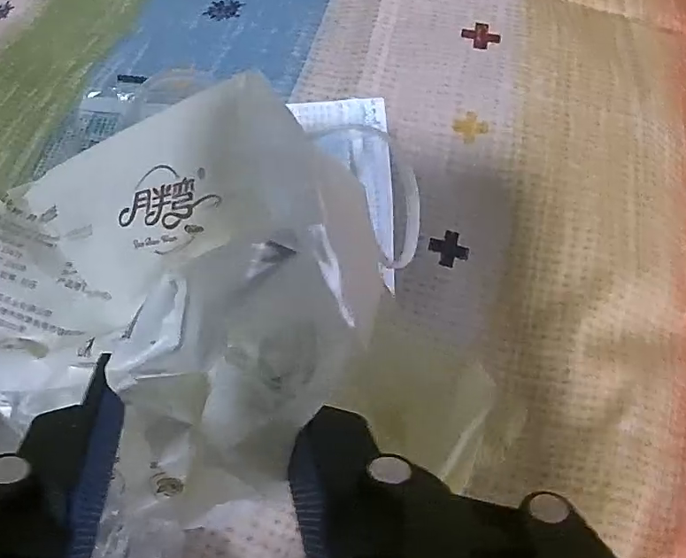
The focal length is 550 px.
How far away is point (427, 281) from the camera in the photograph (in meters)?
0.209

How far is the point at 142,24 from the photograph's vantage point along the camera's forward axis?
279 millimetres

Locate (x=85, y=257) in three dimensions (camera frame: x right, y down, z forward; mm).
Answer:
(-62, -5, 121)

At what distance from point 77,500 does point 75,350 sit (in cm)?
5.6

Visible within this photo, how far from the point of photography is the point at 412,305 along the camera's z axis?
205mm

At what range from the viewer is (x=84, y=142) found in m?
0.244

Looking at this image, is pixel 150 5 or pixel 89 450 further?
pixel 150 5

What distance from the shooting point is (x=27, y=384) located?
0.375ft

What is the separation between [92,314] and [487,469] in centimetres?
14.0

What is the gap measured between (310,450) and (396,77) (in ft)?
0.665

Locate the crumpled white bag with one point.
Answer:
[203, 290]

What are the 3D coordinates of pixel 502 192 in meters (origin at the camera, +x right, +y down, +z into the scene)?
(0.069, -0.035, 0.223)

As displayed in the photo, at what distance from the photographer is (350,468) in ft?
0.283

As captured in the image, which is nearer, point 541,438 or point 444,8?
point 541,438

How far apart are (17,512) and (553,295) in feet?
0.633

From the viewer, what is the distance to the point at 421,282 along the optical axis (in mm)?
209

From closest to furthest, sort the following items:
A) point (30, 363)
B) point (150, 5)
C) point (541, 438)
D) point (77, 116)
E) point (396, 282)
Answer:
point (30, 363)
point (541, 438)
point (396, 282)
point (77, 116)
point (150, 5)

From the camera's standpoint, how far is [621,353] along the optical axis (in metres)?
0.194
